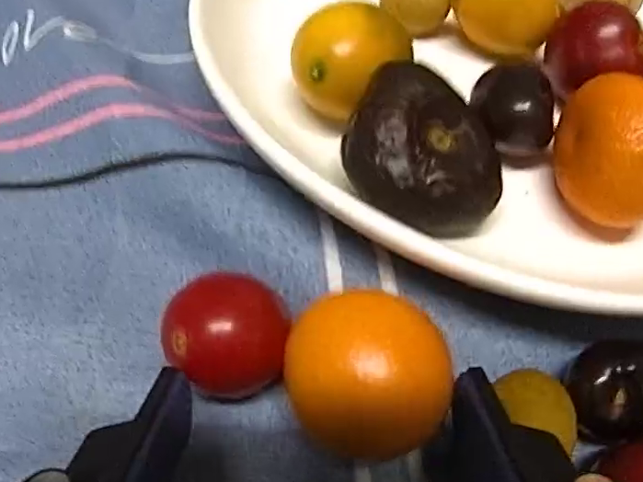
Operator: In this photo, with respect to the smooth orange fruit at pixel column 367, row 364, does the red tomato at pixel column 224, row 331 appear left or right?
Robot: left
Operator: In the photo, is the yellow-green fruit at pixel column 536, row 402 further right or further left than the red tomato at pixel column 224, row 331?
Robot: right
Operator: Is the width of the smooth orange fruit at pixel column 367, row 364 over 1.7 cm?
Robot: Yep
